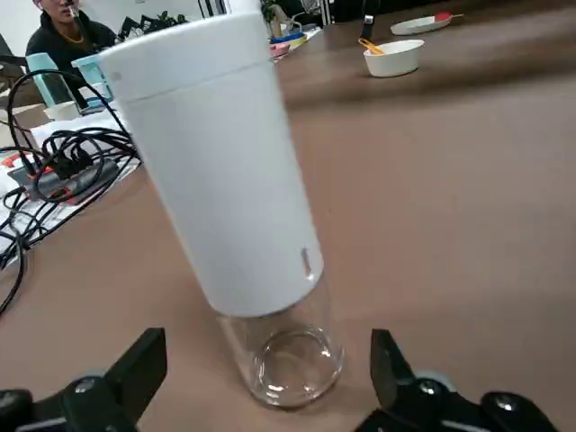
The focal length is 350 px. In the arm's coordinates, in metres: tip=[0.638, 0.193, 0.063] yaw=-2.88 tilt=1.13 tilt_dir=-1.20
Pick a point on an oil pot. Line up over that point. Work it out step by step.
Oil pot: at (244, 197)
Going straight down, the gripper lands at: (271, 334)
Error right in the image ~ 0.007 m, after correcting for the viewing angle (in raw pixels, the point is left of the landing spot)
Error up in the image ~ 0.008 m
Image right, in the arm's axes = (cos(yaw), sin(yaw)) = (cos(-2.88), sin(-2.88)) = (-0.966, -0.259)
Image up, in the arm's axes = (-sin(yaw), cos(yaw)) = (0.259, -0.966)
Move = error right * image right + error up * image up = 0.007 * (-0.966, -0.259) + 0.008 * (0.259, -0.966) = (-0.005, -0.010) m
Goal = tip + move = (0.638, 0.193) + (-0.005, -0.010) = (0.633, 0.183) m
Length of the move = sqrt((-0.005)**2 + (-0.010)**2) = 0.011 m
Lined up already (within 0.02 m)? 0.011 < 0.02, so yes
